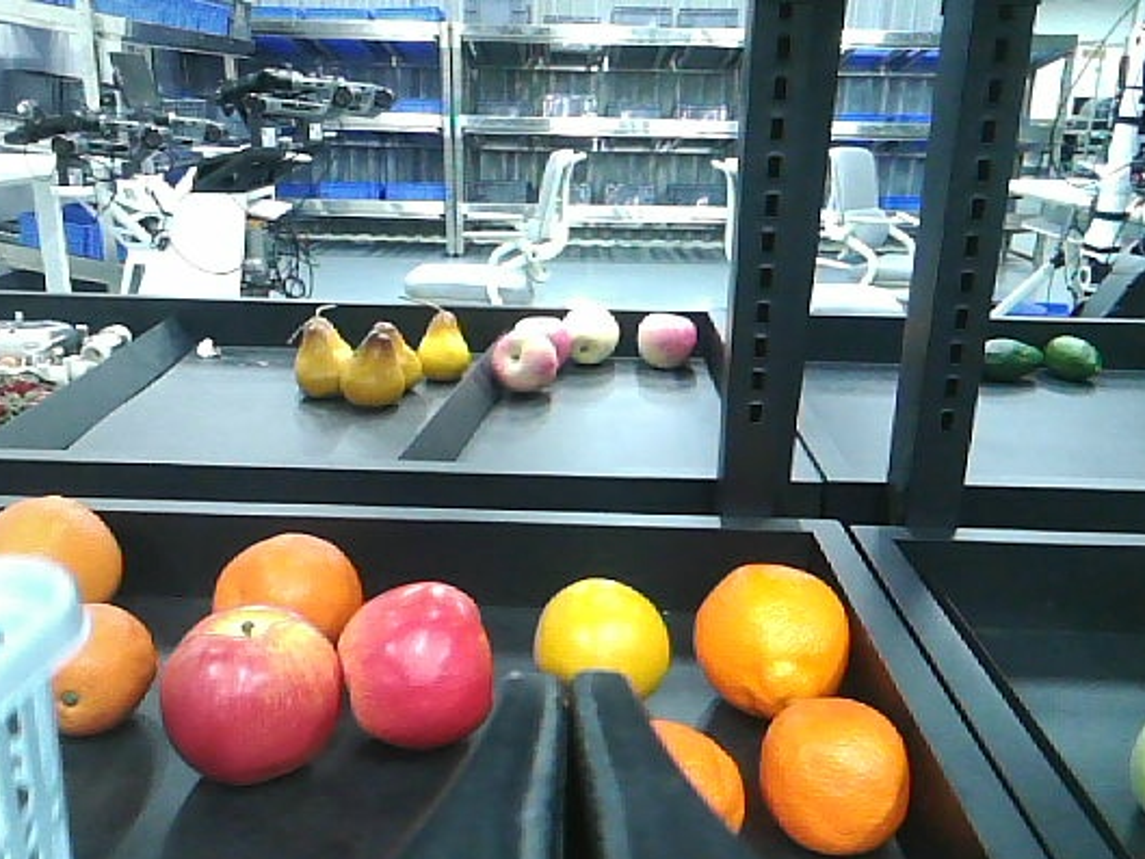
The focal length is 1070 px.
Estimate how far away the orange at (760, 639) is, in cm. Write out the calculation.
Real span ≈ 9.4 cm
Opposite edges: (700, 663), (843, 607)
Span in the image = √((843 - 700)² + (663 - 607)²) = 154 px
Depth = focal length × real span / span in the image = 1070 × 9.4 / 154 = 65.3 cm
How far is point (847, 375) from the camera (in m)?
1.493
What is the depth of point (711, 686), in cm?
70.9
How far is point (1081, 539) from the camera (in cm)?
77.9
